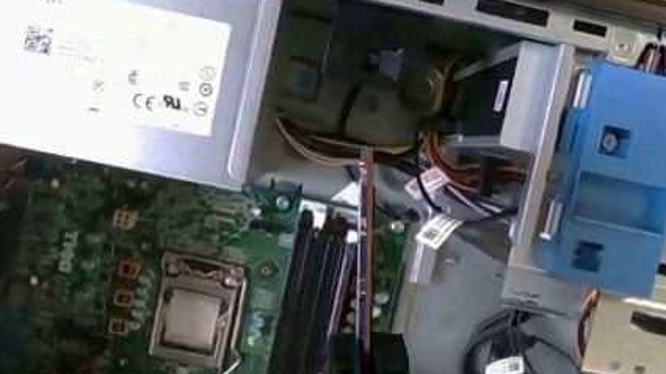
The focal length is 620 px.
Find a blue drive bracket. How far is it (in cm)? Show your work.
Pixel: (624, 143)
Edge pixels: (591, 285), (641, 73)
Size in the image = √((641 − 591)² + (285 − 73)²) = 218 px
Physical size ≈ 8.0 cm
Distance from the camera = focal length × physical size / size in the image = 620 × 8.0 / 218 = 22.8 cm
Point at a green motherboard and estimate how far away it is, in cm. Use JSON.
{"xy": [148, 282], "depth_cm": 38.2}
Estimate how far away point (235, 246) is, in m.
0.383
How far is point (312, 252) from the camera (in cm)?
37.7
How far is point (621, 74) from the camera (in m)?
0.225
